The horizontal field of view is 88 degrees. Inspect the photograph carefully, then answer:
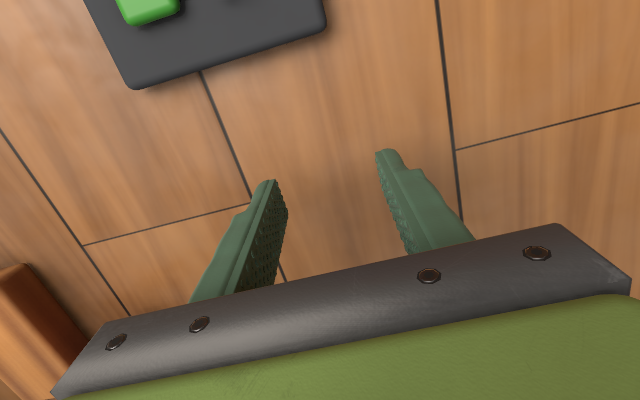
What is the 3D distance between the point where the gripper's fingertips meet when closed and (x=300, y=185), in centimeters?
4.7

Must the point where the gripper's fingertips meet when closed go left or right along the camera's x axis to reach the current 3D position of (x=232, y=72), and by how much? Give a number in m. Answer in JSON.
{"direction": "left", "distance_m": 0.058}

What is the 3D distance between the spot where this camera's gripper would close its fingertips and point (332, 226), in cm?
6.3

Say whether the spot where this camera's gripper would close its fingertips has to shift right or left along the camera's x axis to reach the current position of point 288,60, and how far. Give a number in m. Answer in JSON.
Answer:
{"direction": "left", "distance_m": 0.024}

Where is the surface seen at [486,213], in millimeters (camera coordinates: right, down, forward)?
(119, 10, 236)

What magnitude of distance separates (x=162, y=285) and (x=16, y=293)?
0.100 m

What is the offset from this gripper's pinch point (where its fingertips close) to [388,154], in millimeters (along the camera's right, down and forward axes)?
(29, -14, -20)

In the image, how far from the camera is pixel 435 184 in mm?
227

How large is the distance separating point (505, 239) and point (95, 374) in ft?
0.294

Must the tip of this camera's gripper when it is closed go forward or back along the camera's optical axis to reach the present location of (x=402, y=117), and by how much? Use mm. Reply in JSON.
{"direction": "forward", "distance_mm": 22}

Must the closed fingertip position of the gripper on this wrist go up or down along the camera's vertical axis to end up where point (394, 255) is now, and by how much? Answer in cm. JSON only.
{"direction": "down", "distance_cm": 5.1}

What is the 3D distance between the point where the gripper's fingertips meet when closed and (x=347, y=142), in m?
0.043

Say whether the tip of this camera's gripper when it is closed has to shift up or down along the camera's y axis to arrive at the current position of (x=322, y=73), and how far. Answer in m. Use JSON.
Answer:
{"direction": "up", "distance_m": 0.067}

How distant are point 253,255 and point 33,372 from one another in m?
0.284

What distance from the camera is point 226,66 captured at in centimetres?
19.6

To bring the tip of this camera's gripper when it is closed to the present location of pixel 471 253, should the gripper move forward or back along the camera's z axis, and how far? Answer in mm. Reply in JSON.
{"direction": "back", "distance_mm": 116}

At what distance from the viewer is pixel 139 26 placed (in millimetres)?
174

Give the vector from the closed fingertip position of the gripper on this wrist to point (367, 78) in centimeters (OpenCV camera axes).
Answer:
(2.3, -6.4, 1.3)

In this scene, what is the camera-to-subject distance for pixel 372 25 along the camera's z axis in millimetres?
186

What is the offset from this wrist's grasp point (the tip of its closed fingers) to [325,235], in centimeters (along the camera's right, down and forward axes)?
(-0.1, 3.5, 6.0)
